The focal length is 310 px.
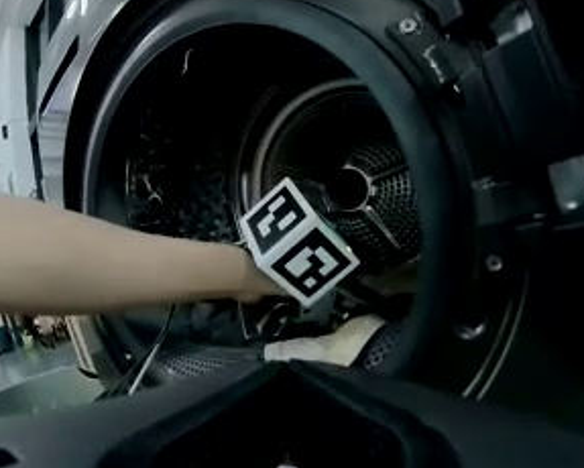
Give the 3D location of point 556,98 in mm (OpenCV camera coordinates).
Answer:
(95, -45, 85)

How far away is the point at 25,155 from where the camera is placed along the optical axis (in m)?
3.185

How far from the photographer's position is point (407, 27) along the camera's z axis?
15.1cm

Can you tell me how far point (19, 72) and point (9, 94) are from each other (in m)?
0.413

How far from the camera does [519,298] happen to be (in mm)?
156

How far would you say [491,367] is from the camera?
0.557 ft

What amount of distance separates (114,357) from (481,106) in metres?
0.475

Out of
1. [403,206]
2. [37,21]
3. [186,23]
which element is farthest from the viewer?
[37,21]

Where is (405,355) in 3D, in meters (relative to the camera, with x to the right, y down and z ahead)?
(0.075, 0.081, 0.196)

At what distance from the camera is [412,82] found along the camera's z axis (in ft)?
0.523

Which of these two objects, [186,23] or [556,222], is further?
[186,23]

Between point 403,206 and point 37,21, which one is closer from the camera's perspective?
point 403,206

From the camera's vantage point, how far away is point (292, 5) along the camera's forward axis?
0.181 meters

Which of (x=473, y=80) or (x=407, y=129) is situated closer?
(x=473, y=80)

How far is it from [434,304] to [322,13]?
0.653 ft

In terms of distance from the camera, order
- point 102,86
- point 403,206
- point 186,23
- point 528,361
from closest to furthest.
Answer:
point 528,361 < point 186,23 < point 102,86 < point 403,206

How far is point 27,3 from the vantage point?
2811mm

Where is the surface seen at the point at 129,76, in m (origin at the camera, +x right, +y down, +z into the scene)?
(-0.169, -0.159, 0.272)

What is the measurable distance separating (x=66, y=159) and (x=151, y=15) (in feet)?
0.684

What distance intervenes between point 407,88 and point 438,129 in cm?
2.9

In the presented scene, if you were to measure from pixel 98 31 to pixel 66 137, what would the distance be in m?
0.134

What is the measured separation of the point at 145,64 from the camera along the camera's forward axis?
257 millimetres

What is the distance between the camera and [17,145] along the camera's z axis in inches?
122.39
